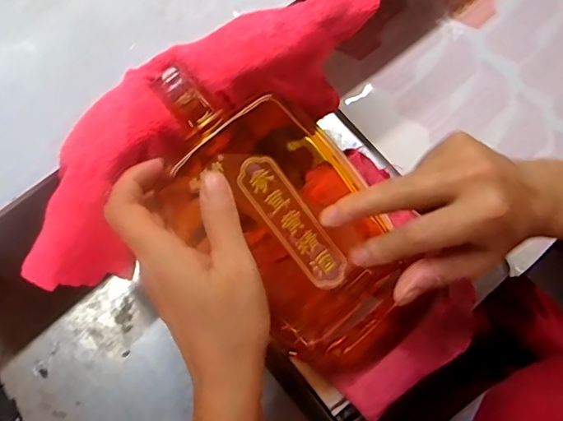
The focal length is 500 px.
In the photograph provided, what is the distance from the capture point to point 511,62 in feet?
1.516

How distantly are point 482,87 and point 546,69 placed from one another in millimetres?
65

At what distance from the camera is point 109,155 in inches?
10.76

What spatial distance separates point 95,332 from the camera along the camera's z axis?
0.394m

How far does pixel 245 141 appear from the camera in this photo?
13.24 inches

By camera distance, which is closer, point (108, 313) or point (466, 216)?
point (466, 216)

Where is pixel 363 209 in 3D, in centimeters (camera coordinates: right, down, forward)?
(4.5, -0.1, 27.3)

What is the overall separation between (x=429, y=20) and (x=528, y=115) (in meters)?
0.130

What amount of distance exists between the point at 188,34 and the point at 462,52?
0.255 m

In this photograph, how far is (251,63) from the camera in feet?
0.973

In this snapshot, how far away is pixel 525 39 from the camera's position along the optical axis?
1.542ft

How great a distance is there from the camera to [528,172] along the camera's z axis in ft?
0.996

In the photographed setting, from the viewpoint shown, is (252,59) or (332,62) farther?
(332,62)

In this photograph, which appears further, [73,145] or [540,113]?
[540,113]

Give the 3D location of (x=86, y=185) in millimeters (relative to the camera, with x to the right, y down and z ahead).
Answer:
(-108, -14, 275)

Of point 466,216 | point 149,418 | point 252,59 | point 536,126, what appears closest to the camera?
point 466,216

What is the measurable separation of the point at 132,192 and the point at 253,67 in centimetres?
10.4

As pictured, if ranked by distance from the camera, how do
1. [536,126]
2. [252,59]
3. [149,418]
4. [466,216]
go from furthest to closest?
[536,126] > [149,418] > [252,59] > [466,216]

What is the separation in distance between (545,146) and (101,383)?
428 mm

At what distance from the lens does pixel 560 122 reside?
1.470 ft

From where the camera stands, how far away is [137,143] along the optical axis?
0.918 feet

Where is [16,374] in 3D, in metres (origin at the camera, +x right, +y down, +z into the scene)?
(-0.208, 0.129, 0.388)

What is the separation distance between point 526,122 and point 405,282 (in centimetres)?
26.0
